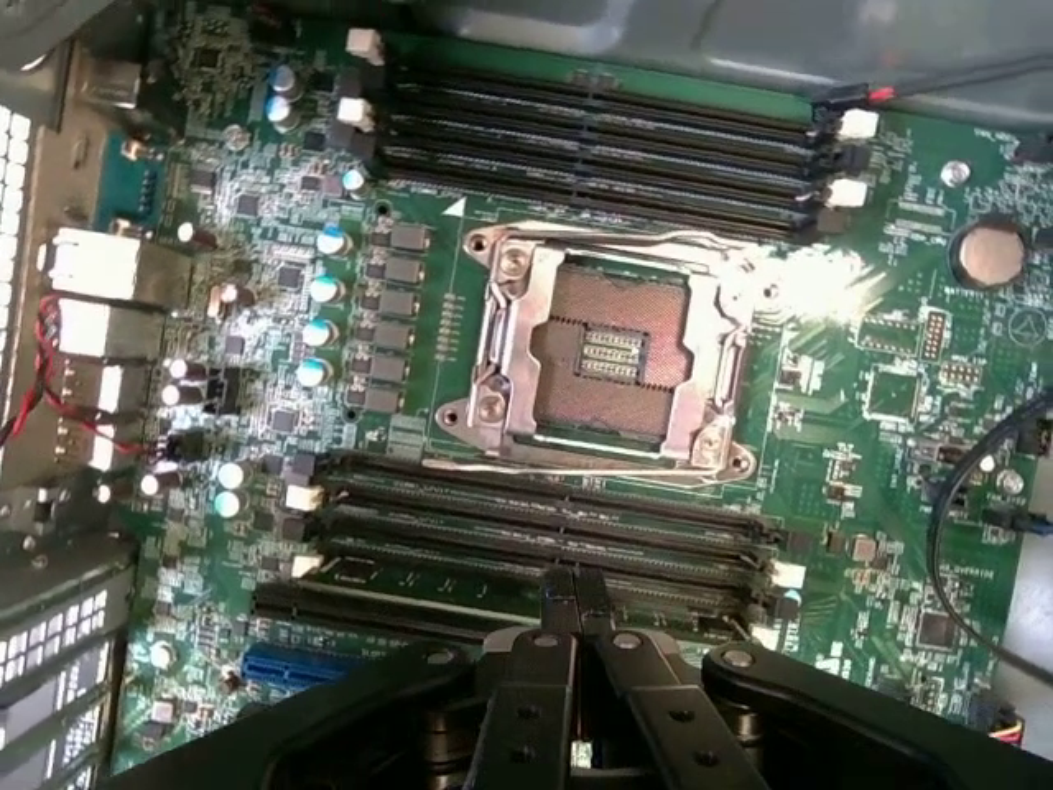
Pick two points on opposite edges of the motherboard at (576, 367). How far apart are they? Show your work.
Real size: about 28.7 cm
Opposite edges: (149, 387), (1042, 346)
Size in the image = sqrt((1042 - 149)^2 + (387 - 346)^2) = 894 px
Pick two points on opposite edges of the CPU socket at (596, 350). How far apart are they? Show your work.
Real size: about 8.1 cm
Opposite edges: (479, 342), (740, 360)
Size in the image = sqrt((740 - 479)^2 + (360 - 342)^2) = 262 px
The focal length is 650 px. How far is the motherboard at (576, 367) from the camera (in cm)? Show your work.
Depth = focal length * real size / size in the image = 650 * 28.7 / 894 = 20.9 cm
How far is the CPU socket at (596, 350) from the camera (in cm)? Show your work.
Depth = focal length * real size / size in the image = 650 * 8.1 / 262 = 20.1 cm
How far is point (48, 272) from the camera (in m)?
0.18
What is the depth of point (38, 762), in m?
0.18
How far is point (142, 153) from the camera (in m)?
0.20
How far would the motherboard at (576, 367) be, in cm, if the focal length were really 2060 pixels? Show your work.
Depth = focal length * real size / size in the image = 2060 * 28.7 / 894 = 66.1 cm
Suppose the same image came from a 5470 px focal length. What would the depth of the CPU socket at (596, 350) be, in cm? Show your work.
Depth = focal length * real size / size in the image = 5470 * 8.1 / 262 = 169.1 cm
